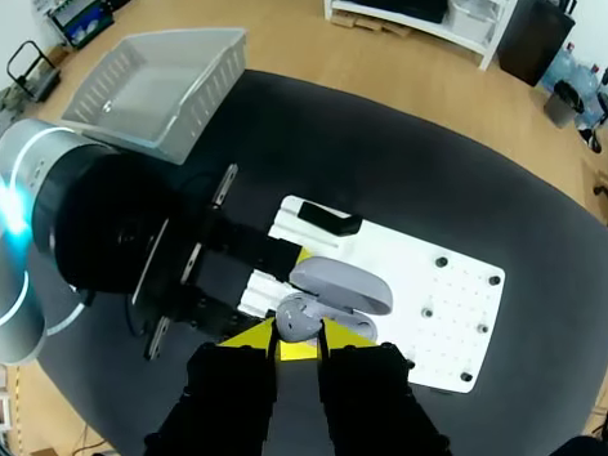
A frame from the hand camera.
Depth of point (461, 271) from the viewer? Depth: 283 mm.
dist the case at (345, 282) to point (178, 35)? Somewhere around 525 mm.
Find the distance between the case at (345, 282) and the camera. Estimated at 115 mm.
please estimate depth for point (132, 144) Close to 316 mm.
